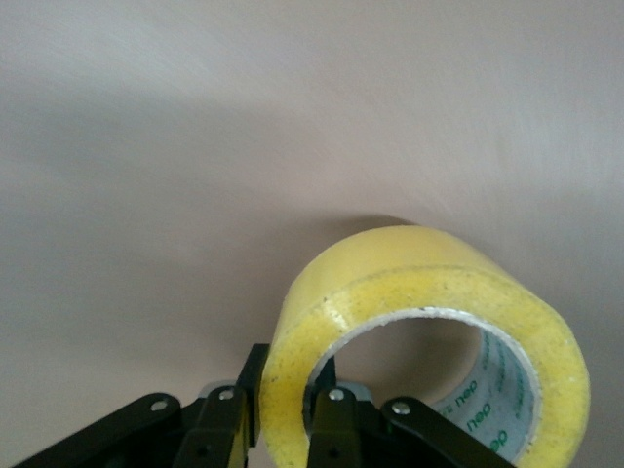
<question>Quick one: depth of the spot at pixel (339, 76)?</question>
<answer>Its depth is about 16.2 centimetres.</answer>
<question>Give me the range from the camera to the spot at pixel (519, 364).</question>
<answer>12.4 centimetres, roughly.</answer>
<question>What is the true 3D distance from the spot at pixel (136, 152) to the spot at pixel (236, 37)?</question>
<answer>Best guess: 7.0 centimetres.</answer>
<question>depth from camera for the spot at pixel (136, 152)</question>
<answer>Its depth is about 17.7 centimetres.</answer>
